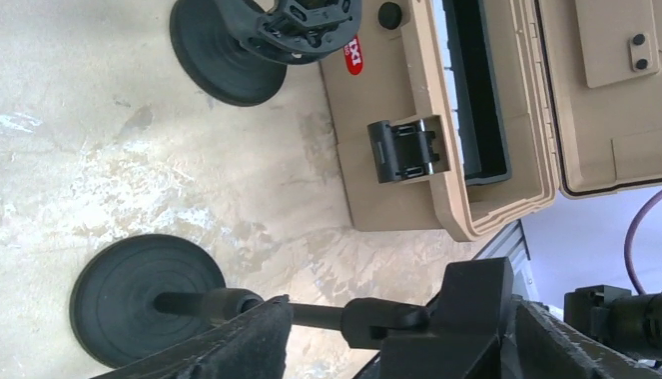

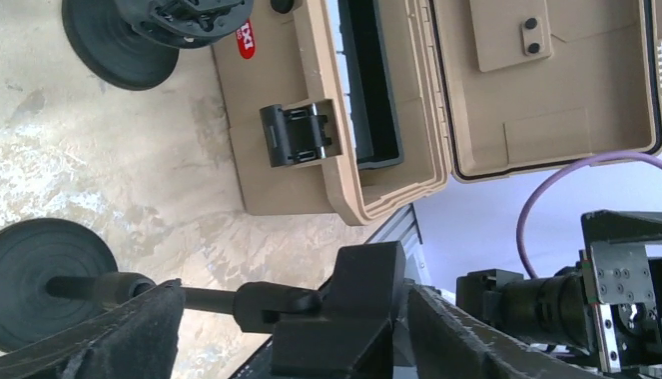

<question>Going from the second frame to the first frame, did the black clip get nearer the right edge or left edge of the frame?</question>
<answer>right edge</answer>
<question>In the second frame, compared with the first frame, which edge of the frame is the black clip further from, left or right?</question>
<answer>right</answer>
